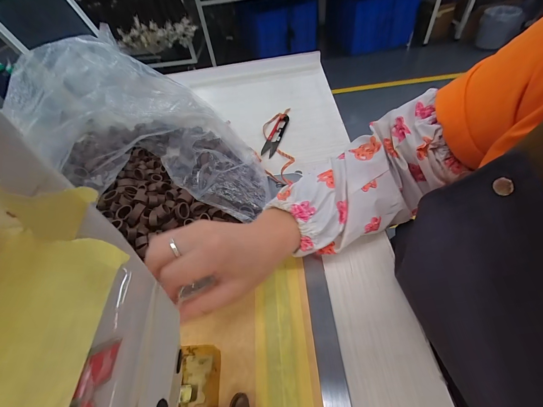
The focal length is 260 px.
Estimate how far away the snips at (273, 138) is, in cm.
44.1
